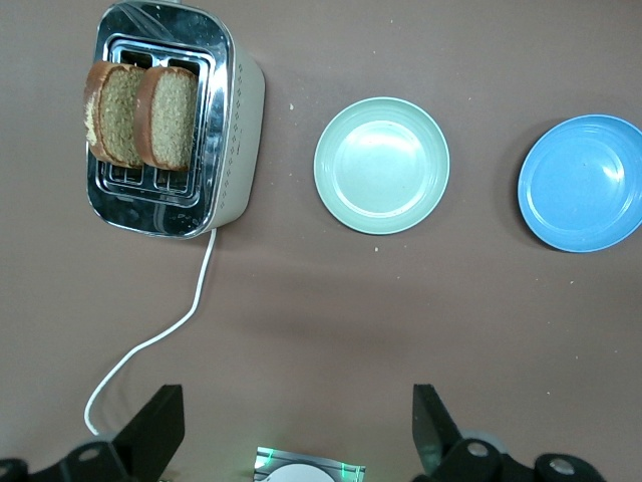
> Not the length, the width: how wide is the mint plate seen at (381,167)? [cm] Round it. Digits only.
20
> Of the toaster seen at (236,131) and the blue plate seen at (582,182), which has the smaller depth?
toaster
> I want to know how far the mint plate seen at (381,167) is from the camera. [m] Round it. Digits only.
0.58
